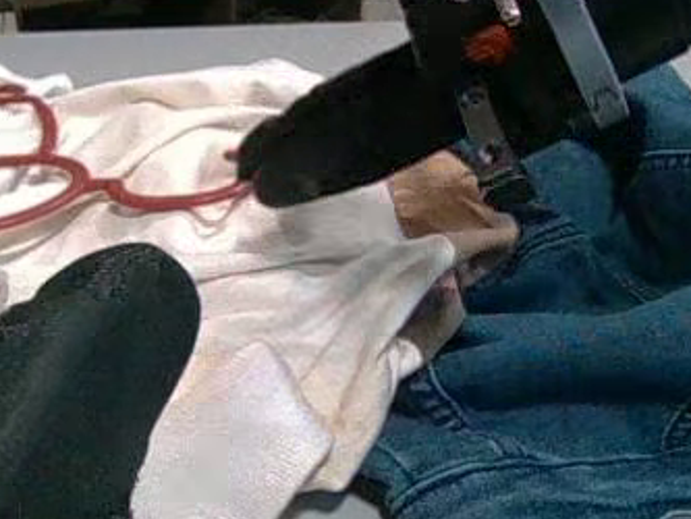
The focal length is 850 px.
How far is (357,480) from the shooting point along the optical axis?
27.2cm

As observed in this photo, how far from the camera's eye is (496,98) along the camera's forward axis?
10.09 inches

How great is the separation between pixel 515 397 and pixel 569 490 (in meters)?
0.042

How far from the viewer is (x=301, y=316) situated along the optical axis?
0.293 m

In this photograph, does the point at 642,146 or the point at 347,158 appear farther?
the point at 642,146

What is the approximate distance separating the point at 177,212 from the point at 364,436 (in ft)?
0.504

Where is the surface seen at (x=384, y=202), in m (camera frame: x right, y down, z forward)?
(0.017, -0.024, 0.354)

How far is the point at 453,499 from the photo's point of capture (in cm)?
24.1

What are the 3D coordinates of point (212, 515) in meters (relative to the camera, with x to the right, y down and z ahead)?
(-0.037, 0.072, 0.239)

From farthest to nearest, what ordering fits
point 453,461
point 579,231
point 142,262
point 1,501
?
point 579,231 → point 453,461 → point 142,262 → point 1,501

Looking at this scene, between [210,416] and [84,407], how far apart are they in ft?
0.592

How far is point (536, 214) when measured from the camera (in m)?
0.403

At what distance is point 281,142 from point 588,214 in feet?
0.639

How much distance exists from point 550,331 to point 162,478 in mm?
139

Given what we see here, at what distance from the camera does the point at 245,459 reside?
24.3cm

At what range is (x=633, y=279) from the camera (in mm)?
389

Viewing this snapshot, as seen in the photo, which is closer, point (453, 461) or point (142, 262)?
point (142, 262)

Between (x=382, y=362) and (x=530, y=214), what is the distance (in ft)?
0.539

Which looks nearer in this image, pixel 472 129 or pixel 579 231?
pixel 472 129

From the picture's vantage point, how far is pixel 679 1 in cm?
24.2

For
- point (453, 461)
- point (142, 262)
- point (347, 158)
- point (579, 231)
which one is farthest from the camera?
point (579, 231)

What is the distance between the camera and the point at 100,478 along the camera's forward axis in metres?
0.079

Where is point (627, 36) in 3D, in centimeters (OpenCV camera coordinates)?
(8.6, -6.8, 25.0)
